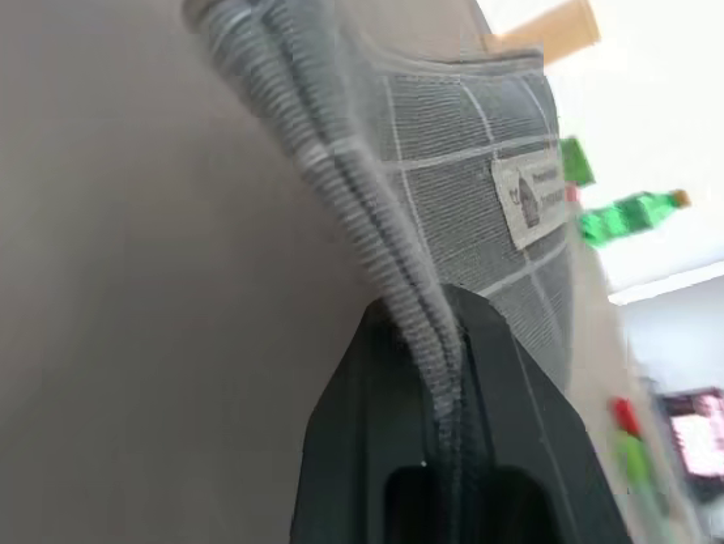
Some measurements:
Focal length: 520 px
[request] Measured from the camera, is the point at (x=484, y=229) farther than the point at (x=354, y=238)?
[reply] Yes.
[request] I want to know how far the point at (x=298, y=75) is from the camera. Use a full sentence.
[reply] The camera is separated from the point at (x=298, y=75) by 6.3 centimeters.
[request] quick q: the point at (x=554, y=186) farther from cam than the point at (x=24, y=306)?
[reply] Yes.
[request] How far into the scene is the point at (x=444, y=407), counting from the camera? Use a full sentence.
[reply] Judging by eye, the point at (x=444, y=407) is 6.5 centimeters from the camera.
